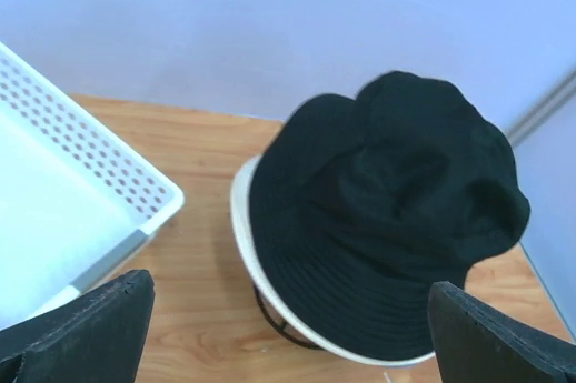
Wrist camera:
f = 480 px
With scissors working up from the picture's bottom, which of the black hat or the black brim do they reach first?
the black brim

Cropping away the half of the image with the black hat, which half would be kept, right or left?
left

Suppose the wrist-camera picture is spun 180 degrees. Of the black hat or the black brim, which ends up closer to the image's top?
the black brim

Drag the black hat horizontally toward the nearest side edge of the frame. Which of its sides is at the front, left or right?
right

